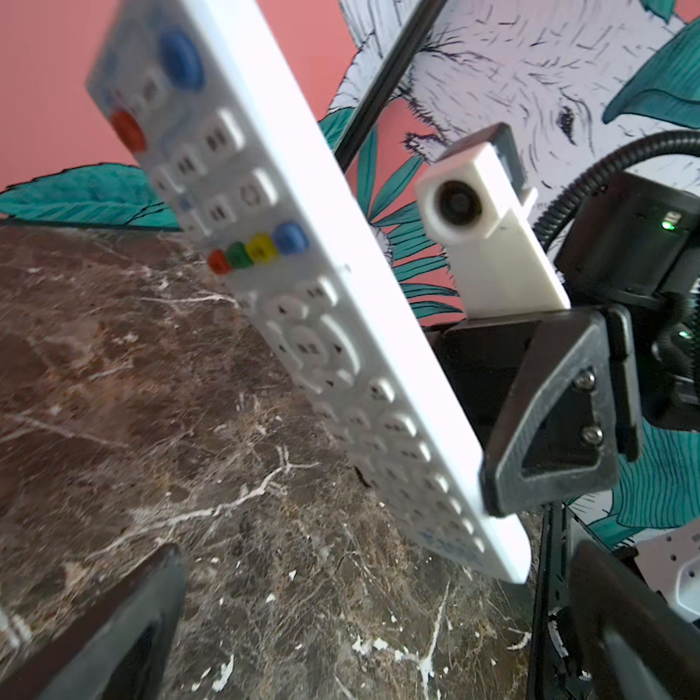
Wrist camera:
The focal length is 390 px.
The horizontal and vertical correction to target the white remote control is 1.2 inches left and 3.7 inches up.
